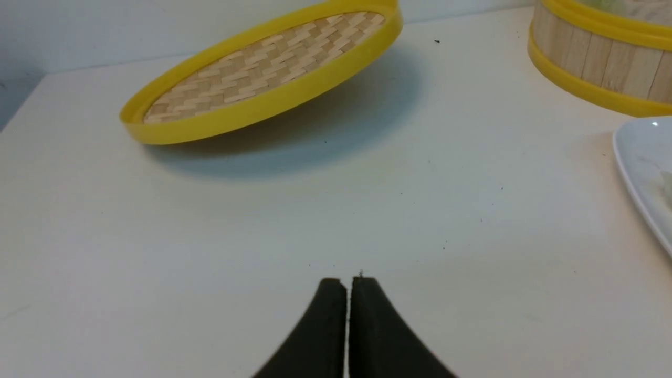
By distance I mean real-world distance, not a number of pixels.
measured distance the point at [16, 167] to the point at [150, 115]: 119 millimetres.
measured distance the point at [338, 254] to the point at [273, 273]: 42 millimetres.
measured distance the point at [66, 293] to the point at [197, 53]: 331 millimetres.
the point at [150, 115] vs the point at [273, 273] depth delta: 120 millimetres.
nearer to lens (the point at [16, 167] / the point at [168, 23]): The point at [16, 167].
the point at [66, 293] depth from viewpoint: 295 millimetres.
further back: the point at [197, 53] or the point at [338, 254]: The point at [197, 53].
